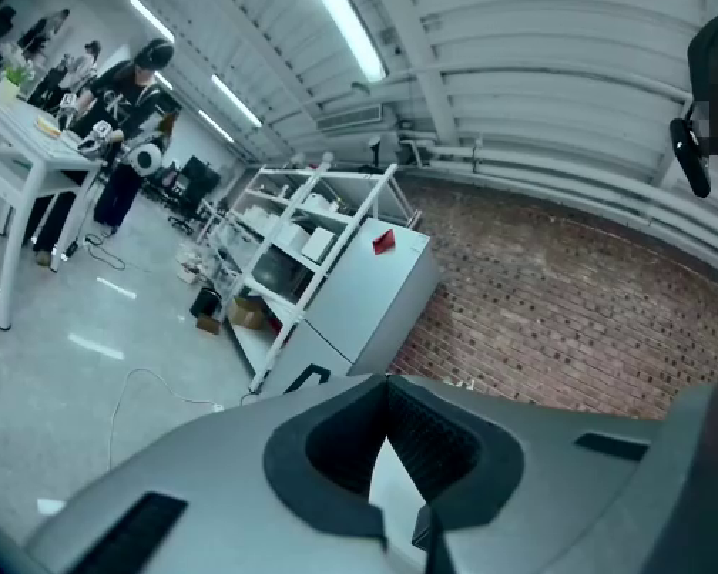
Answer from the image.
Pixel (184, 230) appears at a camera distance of 3.89 metres.
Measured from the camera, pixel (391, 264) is 1.26 metres away.
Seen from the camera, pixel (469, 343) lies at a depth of 1.41 metres.
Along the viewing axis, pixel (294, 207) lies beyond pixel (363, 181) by 0.40 metres.
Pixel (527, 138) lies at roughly 1.32 metres from the camera.
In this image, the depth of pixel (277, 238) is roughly 2.06 metres.
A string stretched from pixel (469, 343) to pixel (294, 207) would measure 2.02 metres.
